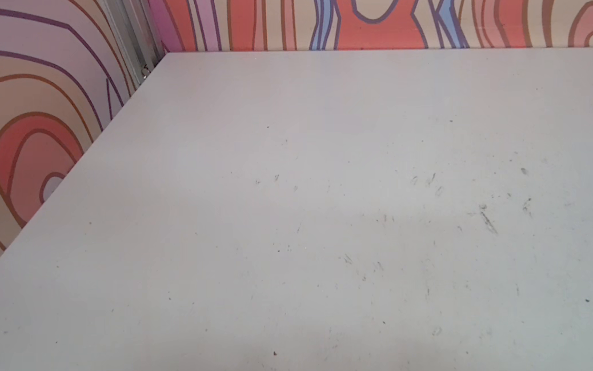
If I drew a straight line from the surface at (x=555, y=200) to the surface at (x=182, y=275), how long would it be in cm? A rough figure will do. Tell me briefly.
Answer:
Roughly 23cm in a straight line.
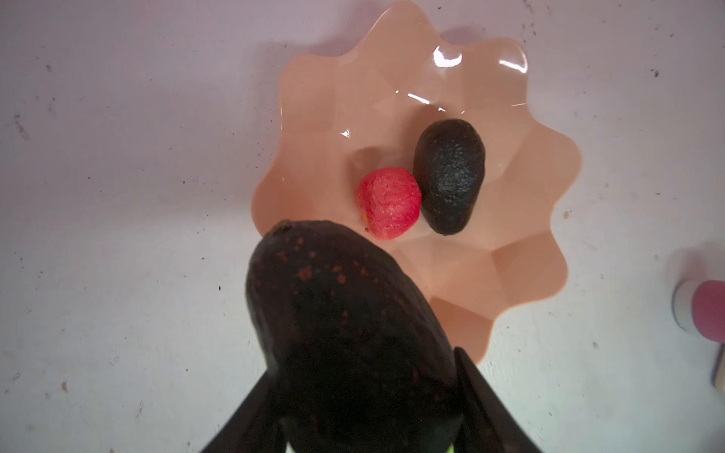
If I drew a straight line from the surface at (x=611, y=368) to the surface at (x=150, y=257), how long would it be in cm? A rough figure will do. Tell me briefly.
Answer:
Roughly 47cm in a straight line.
